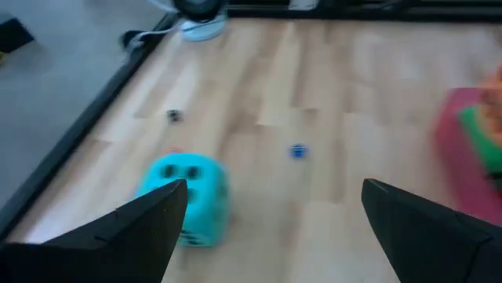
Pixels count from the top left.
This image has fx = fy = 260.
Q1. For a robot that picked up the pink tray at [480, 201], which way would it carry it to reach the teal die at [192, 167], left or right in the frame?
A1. left

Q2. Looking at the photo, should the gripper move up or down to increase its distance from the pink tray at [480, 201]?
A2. up

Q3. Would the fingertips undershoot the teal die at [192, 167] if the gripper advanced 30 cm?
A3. no

